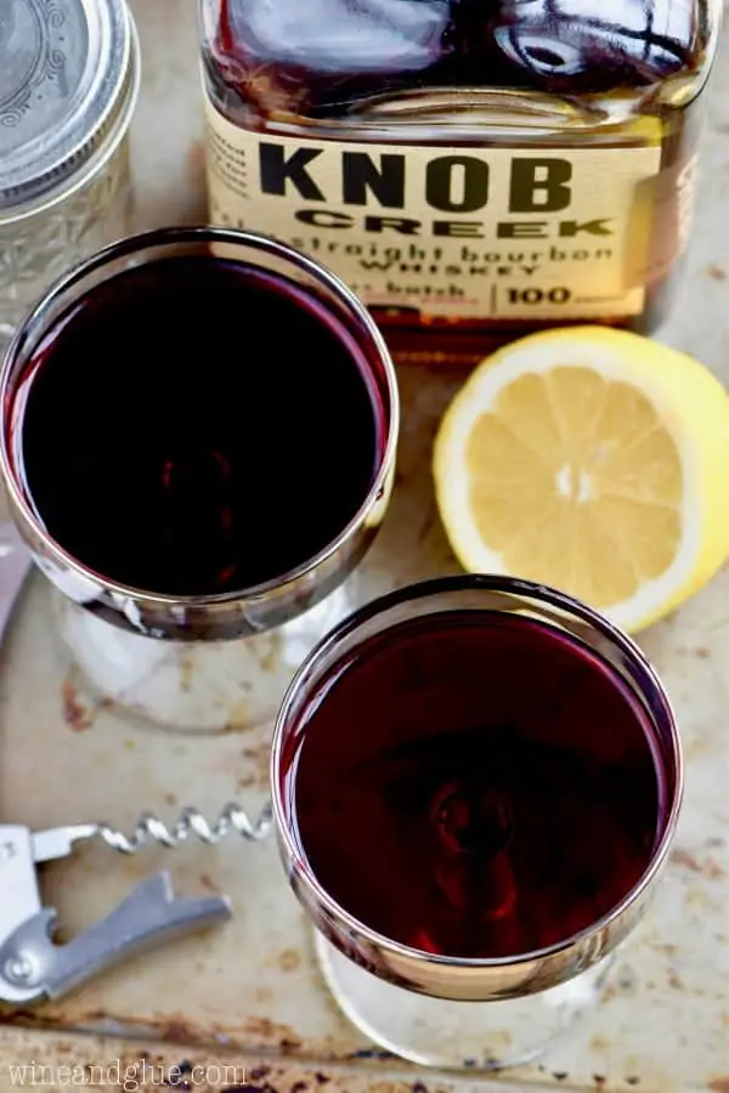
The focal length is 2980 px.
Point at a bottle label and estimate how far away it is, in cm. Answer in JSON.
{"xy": [450, 220], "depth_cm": 61.7}
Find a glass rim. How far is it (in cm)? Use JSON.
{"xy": [459, 588], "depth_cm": 57.0}
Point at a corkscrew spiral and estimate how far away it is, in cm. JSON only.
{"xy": [187, 828], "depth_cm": 62.7}
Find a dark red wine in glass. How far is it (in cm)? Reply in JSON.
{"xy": [474, 785], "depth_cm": 60.0}
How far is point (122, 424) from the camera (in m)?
0.61
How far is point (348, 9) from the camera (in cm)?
58.5
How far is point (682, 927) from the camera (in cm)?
62.5
